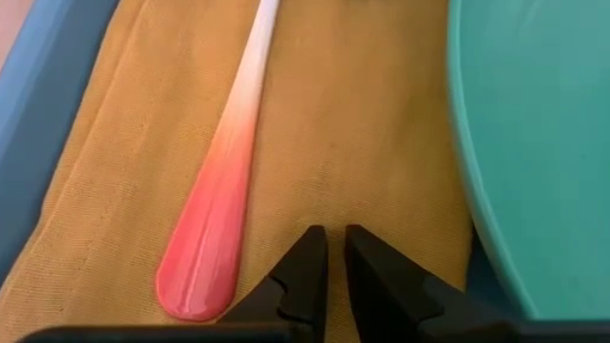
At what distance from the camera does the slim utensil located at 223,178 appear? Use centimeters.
10.6
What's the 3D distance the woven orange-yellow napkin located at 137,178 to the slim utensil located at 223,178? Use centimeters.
2.4
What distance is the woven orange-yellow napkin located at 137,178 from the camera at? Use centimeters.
10.6
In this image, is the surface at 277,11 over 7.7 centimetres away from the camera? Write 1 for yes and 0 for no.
1
